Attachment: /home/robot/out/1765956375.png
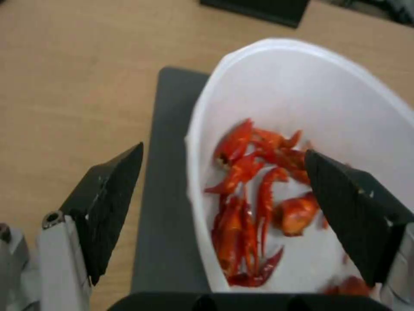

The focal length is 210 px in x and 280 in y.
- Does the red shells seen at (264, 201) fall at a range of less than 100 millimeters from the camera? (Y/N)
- N
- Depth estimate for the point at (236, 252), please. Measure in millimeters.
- 191 millimeters
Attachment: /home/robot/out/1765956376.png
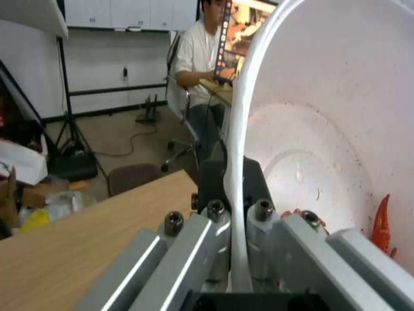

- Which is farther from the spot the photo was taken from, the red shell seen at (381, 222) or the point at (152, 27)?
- The point at (152, 27)
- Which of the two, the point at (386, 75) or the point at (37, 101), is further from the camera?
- The point at (37, 101)
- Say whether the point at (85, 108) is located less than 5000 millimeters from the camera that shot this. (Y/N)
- Y
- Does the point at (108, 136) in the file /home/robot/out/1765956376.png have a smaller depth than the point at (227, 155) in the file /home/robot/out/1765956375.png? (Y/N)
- N
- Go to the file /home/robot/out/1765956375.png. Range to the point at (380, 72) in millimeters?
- 461 millimeters
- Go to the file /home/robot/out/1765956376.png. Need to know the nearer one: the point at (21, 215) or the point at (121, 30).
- The point at (21, 215)
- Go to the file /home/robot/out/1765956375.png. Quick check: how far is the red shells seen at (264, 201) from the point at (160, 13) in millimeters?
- 328 millimeters
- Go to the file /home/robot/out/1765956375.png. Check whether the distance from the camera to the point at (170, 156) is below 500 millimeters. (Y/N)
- Y
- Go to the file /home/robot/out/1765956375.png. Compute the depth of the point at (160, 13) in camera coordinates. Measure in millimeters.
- 393 millimeters
